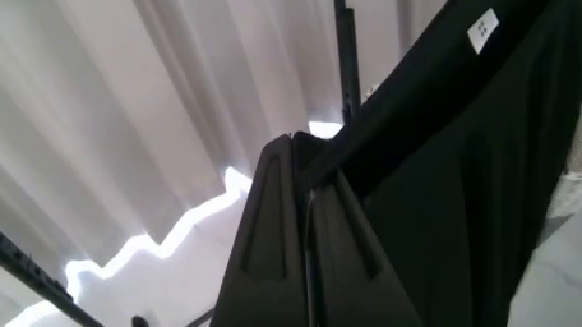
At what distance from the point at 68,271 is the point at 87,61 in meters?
0.689

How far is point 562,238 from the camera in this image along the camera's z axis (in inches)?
46.20

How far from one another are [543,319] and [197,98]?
3.448ft

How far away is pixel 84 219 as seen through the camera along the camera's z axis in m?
1.178

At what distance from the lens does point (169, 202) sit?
1.296 meters

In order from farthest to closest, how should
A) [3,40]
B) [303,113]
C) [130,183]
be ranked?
[303,113] > [130,183] > [3,40]

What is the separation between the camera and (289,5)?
46.40 inches

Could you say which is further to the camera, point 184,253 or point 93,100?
point 184,253

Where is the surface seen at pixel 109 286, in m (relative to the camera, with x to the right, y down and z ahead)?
(-0.578, 0.392, 1.273)

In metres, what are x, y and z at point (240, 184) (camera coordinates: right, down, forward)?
(-0.178, 0.074, 1.443)

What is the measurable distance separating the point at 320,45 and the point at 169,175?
62.8 cm

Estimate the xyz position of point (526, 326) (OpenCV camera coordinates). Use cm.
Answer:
(56.4, 39.3, 103.9)

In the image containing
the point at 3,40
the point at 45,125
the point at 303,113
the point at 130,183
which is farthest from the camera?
the point at 303,113

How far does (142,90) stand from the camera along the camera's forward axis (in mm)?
1074

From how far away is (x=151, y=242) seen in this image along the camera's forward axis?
1.307 meters

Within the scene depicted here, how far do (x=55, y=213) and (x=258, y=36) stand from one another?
30.00 inches

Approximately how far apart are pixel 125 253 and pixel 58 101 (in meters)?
0.565

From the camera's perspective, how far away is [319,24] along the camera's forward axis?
50.39 inches

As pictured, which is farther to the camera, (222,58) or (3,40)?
(222,58)

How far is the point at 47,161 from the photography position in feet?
3.420

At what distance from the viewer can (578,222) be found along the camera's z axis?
1198 millimetres

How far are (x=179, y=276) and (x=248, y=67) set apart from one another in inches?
26.61

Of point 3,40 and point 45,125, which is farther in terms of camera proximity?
point 45,125
